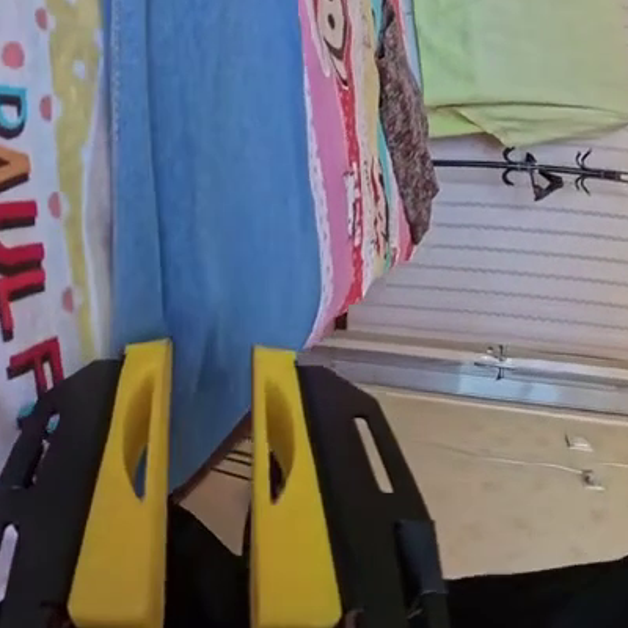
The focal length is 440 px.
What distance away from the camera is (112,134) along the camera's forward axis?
0.161 metres

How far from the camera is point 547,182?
2.396m

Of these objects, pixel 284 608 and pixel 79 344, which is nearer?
pixel 284 608

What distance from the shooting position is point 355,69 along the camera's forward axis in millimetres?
670

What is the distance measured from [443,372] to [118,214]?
2579 mm

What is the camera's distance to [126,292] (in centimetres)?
17.1

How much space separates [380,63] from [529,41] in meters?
1.806

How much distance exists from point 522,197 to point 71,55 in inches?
114.62

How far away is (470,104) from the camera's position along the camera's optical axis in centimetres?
217.8

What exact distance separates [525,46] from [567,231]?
3.699 feet

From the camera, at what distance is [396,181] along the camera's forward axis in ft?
3.588

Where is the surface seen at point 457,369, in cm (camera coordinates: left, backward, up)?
(-84.2, -252.6, -30.6)

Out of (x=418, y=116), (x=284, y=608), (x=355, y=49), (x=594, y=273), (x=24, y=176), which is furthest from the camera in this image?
(x=594, y=273)

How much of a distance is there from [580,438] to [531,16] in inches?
83.05

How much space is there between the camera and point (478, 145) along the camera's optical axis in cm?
249.3

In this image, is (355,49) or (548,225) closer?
(355,49)

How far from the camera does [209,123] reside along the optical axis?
225 mm

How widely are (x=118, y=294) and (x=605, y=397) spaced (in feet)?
9.131

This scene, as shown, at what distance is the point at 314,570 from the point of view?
0.218 ft

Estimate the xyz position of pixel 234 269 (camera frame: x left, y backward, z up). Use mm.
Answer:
(46, -259, 27)

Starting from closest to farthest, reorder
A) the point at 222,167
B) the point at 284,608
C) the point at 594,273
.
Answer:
the point at 284,608
the point at 222,167
the point at 594,273

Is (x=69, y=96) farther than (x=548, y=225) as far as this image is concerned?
No

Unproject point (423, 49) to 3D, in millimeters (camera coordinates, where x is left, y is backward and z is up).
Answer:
(-618, -2102, 1370)
